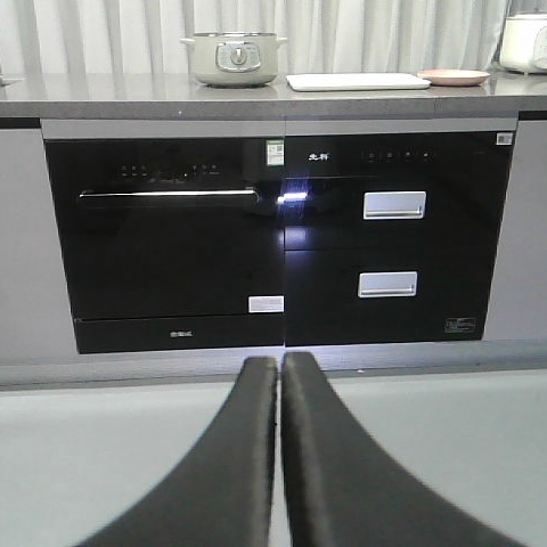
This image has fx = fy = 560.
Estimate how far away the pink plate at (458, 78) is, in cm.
150.7
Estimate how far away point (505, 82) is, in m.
1.610
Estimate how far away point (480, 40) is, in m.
1.939
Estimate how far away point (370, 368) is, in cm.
171.1
